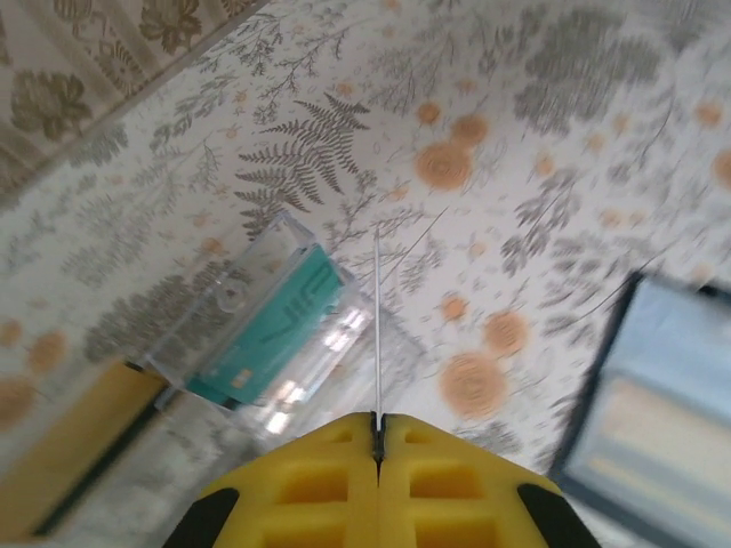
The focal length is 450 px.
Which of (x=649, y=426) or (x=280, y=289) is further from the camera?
(x=649, y=426)

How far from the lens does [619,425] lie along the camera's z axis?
0.856 ft

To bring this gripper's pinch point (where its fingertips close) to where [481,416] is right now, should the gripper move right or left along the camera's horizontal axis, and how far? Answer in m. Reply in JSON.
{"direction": "right", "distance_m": 0.069}

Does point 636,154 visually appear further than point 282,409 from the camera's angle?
Yes

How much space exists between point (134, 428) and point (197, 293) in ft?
0.452

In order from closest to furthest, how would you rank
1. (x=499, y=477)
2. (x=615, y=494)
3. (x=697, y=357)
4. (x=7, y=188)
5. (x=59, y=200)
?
(x=499, y=477)
(x=615, y=494)
(x=697, y=357)
(x=59, y=200)
(x=7, y=188)

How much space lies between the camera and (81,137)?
41.0cm

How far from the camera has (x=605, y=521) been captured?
24.8cm

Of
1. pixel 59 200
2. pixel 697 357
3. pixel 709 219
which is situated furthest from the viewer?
pixel 59 200

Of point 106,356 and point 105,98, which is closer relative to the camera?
point 106,356

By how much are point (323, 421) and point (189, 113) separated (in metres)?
0.303

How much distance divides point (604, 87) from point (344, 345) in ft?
1.003

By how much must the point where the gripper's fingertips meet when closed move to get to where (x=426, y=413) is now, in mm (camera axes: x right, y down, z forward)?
(35, 55, 190)

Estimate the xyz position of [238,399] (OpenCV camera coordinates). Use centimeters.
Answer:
(-6.9, 6.6, 23.4)

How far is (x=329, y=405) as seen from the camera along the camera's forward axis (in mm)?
291

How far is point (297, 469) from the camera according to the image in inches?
2.79

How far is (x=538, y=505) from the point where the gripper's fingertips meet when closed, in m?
0.041

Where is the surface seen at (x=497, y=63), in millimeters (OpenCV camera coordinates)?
(114, -188, 394)

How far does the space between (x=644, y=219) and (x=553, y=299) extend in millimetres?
95

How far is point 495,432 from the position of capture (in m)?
0.275

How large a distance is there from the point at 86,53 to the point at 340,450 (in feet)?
1.528

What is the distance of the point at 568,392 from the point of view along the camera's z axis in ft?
0.919

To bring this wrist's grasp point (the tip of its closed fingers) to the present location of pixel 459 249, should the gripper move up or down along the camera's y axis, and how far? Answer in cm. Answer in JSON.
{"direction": "up", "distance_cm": 5.3}

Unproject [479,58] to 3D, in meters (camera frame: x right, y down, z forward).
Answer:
(0.099, -0.195, 0.398)

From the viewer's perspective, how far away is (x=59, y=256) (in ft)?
1.182

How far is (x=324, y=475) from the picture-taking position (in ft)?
0.233

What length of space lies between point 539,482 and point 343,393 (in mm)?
239
